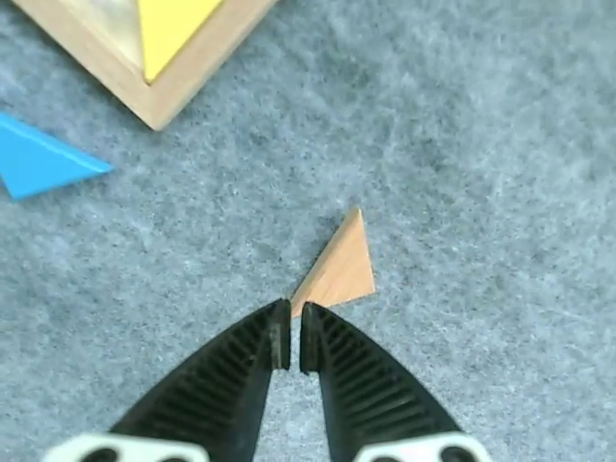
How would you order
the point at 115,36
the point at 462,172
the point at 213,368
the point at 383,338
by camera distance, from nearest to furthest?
the point at 213,368 → the point at 115,36 → the point at 462,172 → the point at 383,338

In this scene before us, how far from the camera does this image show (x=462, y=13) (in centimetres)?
13.9

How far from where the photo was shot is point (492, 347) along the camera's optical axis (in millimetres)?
177

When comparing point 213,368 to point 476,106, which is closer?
point 213,368

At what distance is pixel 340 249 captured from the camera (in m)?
0.159

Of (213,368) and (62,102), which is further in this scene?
(62,102)

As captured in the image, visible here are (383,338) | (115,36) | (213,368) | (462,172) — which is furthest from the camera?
(383,338)

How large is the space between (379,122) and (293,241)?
5.3 centimetres

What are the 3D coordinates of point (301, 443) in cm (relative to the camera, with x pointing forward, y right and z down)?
(18.9, -0.7, 9.2)

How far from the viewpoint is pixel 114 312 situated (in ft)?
0.556

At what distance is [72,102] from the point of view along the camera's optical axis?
0.144 metres

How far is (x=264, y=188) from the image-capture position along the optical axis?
0.156 m

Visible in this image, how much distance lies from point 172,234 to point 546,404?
0.558ft

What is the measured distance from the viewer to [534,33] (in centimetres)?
14.2

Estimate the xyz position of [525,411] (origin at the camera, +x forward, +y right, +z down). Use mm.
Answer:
(187, 89, 77)

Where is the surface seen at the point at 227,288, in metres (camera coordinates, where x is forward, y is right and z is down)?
(0.167, -0.035, 0.022)

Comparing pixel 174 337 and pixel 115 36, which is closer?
pixel 115 36

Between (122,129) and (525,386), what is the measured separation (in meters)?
0.186

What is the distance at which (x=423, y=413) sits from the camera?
8.5 centimetres

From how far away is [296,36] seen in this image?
0.140 meters

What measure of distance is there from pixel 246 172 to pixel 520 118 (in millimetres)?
97

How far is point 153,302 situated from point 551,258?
0.153m

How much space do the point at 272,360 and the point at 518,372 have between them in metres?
0.119
